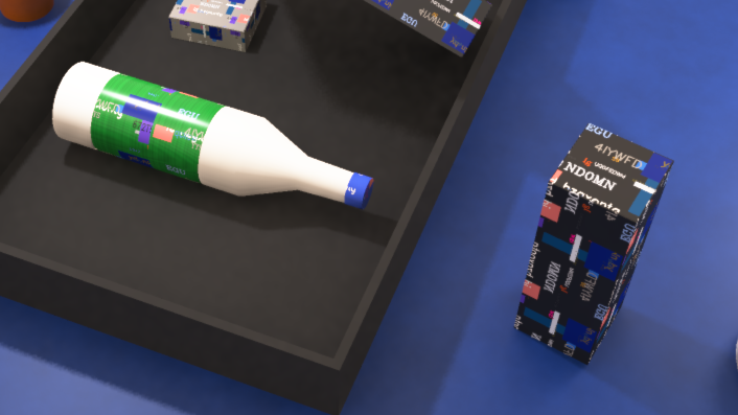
Prompt: How far does the camera sit from the box @ (217, 12)?
Response: around 121.6 cm

Prompt: Estimate the camera's range to the point at (98, 128).
Response: around 107.7 cm

Prompt: From where this photo was taken, how far away is the point at (617, 306)?
Response: around 100.3 cm

Prompt: Depth estimate for the bottle @ (192, 138), please.
Response: around 105.5 cm

Prompt: What's the distance to the point at (4, 209) from the camera position?
Response: around 108.3 cm

Prompt: What's the depth to the point at (181, 233)?
Response: around 107.2 cm

Prompt: What's the distance to the point at (267, 312) from the camera position?
Response: around 102.1 cm

Prompt: If you stretched a string from the box @ (217, 12) straight to the bottle @ (192, 138), how long would it be?
Response: around 21.4 cm

